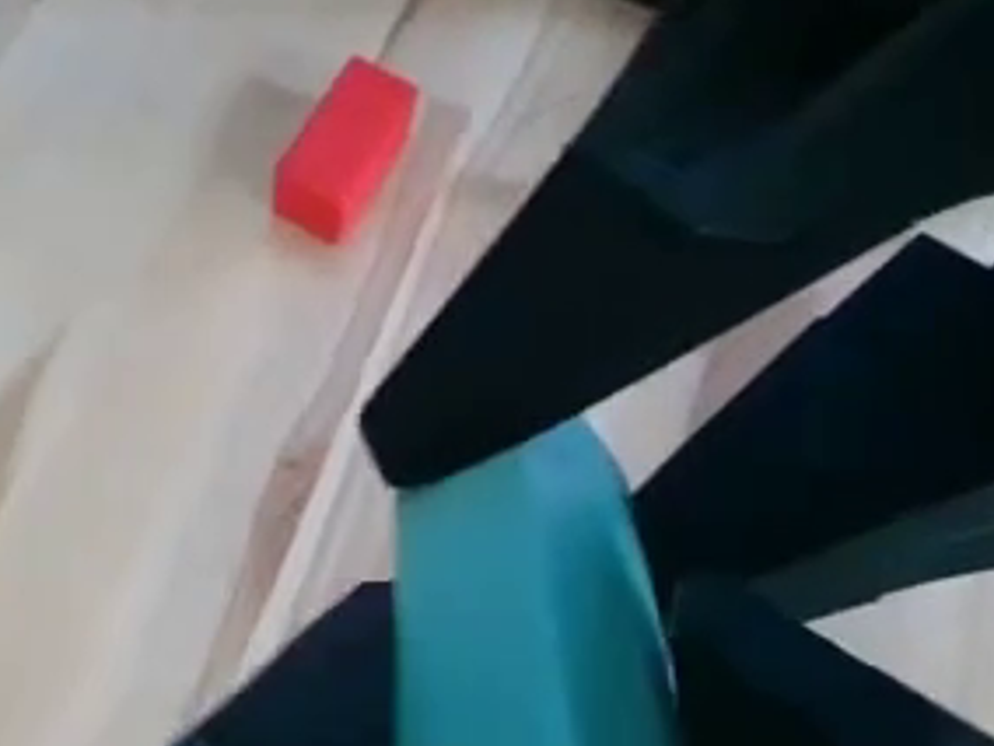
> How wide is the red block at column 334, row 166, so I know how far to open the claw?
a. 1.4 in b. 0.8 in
a
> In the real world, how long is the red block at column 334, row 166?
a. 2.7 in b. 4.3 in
a
